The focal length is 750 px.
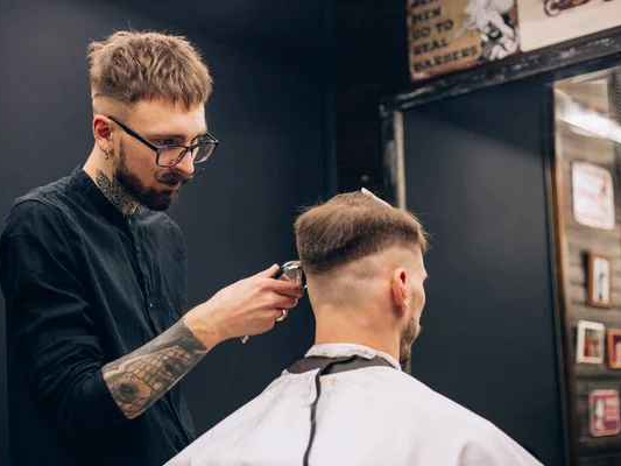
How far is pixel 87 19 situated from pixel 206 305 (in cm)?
149

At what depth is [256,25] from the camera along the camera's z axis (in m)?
3.30

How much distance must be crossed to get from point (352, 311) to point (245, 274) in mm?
1582

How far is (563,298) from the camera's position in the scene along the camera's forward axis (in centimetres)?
371

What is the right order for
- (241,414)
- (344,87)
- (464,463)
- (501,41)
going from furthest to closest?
1. (344,87)
2. (501,41)
3. (241,414)
4. (464,463)

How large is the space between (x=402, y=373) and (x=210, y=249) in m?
1.62

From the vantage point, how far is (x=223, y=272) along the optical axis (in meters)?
3.03

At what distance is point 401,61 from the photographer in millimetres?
3322

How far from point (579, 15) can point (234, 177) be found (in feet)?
4.78

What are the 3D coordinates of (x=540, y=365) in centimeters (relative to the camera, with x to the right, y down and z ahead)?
(113, 65, 370)

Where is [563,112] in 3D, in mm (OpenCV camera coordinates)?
(1279, -610, 3823)

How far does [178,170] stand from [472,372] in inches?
83.6

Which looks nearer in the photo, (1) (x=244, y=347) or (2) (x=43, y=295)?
(2) (x=43, y=295)

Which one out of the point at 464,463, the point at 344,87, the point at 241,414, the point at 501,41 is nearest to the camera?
the point at 464,463

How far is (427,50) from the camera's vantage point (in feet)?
10.5

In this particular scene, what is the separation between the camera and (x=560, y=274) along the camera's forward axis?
3.72m

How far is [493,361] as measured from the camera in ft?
11.7

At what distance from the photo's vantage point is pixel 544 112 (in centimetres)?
379

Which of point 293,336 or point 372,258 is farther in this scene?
point 293,336

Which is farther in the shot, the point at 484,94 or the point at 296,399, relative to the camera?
the point at 484,94

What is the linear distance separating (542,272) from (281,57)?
1.66 meters

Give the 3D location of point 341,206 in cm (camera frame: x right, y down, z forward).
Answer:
(7, -6, 166)

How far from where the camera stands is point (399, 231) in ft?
5.29
